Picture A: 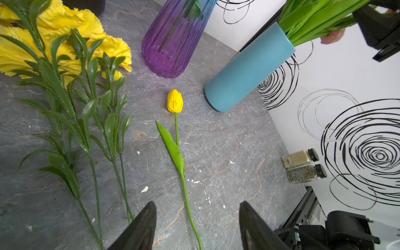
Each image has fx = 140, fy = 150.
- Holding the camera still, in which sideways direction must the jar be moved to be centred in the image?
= left
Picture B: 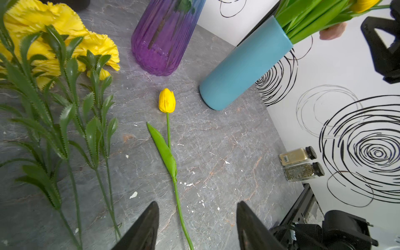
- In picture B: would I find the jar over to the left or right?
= right
